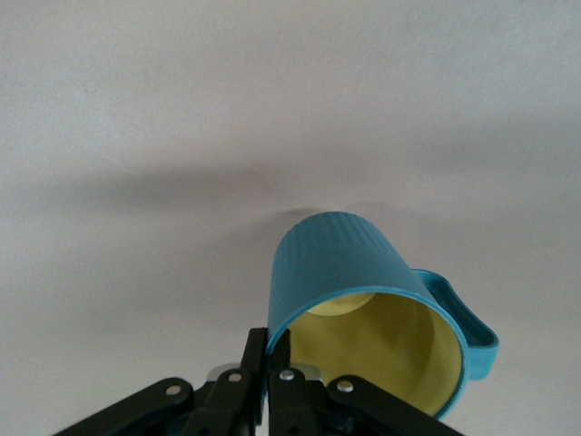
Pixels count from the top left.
Is the cup at (x=363, y=310) less than 0.4 m away from where the picture was taken? Format: JSON
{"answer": true}
Is the point at (x=34, y=270) less than 0.2 m away from where the picture was taken? Format: JSON
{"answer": false}
Is the point at (x=427, y=262) less than 0.36 m away from where the picture was taken? Format: JSON
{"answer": true}
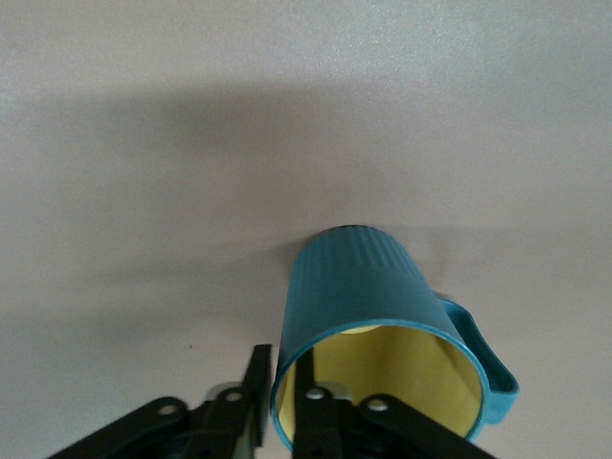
Is the ribbed teal cup at (x=368, y=306) less than 0.2 m away from where the picture was taken? Format: JSON
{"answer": true}
Is the point at (x=335, y=368) less than 0.1 m away from where the picture was taken? Format: JSON
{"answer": false}
Is the point at (x=491, y=102) less than 0.3 m away from where the picture was taken? Format: JSON
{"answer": true}
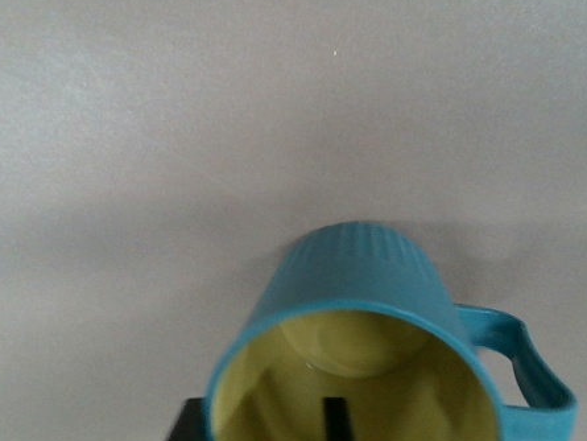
Is the cup at (x=362, y=370) less than 0.09 m away from where the picture was taken? Format: JSON
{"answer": false}
Is the point at (x=567, y=20) less than 0.34 m away from where the picture was taken? Format: JSON
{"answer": true}
Is the point at (x=236, y=354) less than 0.09 m away from where the picture was taken? Format: JSON
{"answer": false}
